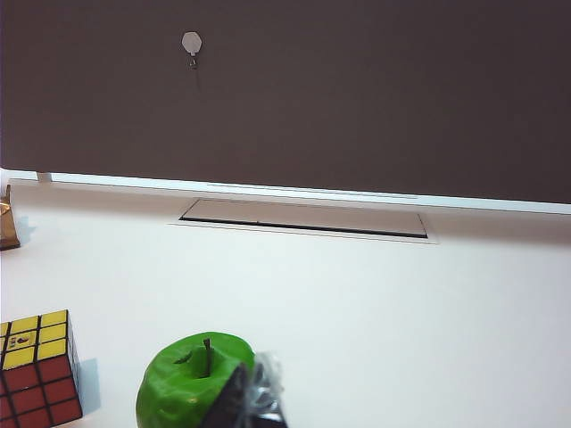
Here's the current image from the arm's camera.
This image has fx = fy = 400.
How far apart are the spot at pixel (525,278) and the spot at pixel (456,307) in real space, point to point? Around 12.2 centimeters
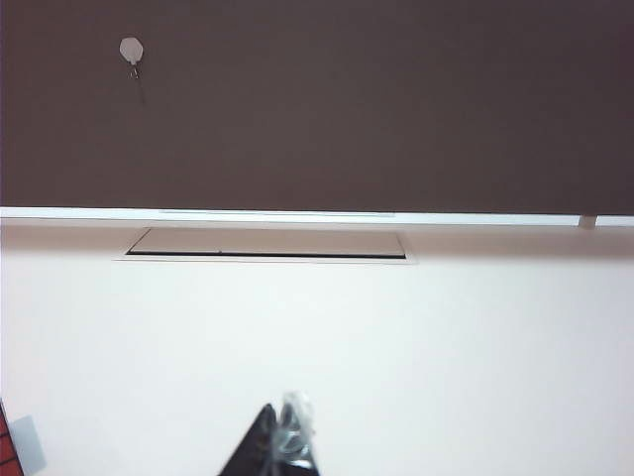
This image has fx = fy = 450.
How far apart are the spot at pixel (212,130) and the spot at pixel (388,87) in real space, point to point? Around 25.9 centimeters
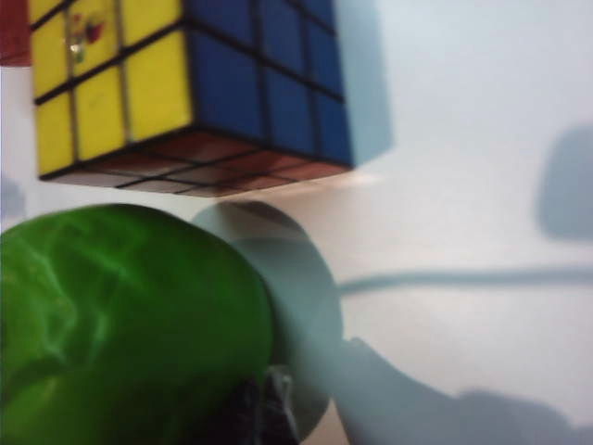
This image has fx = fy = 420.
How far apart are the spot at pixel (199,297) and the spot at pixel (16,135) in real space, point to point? Around 21.3 centimeters
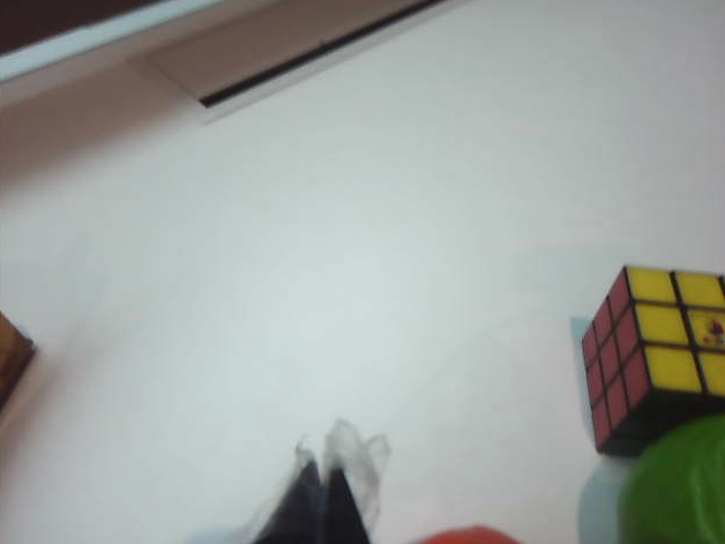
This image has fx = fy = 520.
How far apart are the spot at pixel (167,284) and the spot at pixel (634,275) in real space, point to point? Around 22.6 centimeters
